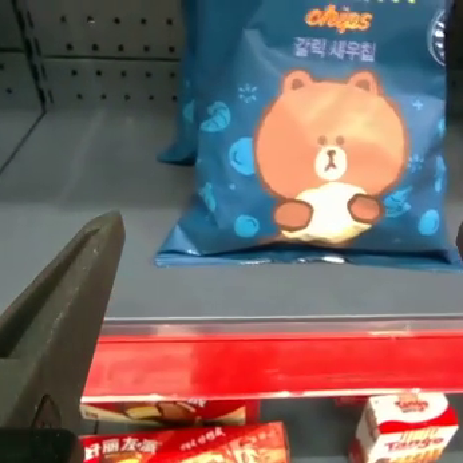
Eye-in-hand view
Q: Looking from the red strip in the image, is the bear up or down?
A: Up
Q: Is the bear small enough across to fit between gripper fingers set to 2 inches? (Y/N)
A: N
